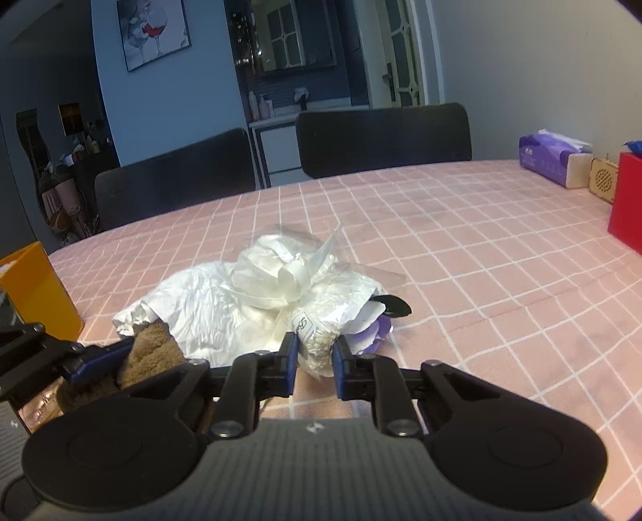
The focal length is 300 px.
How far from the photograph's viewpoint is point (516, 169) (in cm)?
48.9

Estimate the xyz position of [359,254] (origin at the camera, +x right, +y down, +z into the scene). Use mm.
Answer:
(40, -15, 303)

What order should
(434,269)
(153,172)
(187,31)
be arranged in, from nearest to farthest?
1. (434,269)
2. (153,172)
3. (187,31)

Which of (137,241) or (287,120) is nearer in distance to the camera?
(137,241)

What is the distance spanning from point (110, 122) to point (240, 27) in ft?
3.38

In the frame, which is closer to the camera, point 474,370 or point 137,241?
point 474,370

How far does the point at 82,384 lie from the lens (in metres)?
0.11

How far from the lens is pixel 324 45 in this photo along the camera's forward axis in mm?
1773

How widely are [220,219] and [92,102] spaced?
360.4 cm

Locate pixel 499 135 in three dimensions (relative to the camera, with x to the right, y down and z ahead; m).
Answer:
(0.504, -0.377, 0.674)

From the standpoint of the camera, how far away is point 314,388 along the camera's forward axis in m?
0.17

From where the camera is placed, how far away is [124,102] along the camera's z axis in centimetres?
133.5

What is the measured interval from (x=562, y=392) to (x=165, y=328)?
24.7cm

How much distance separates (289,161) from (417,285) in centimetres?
169.8

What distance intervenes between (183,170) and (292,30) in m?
1.88

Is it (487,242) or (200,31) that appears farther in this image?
(200,31)

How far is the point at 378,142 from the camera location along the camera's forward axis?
58.7cm

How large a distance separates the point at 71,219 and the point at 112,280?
2.56 meters

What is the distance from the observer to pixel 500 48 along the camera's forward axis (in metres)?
0.51

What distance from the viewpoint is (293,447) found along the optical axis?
0.05m

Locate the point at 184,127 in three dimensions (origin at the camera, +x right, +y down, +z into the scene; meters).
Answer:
(-0.807, -0.843, 1.511)

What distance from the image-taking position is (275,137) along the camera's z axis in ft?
5.54

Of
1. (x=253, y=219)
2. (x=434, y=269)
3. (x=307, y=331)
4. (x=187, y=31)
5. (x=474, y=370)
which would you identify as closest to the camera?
(x=307, y=331)
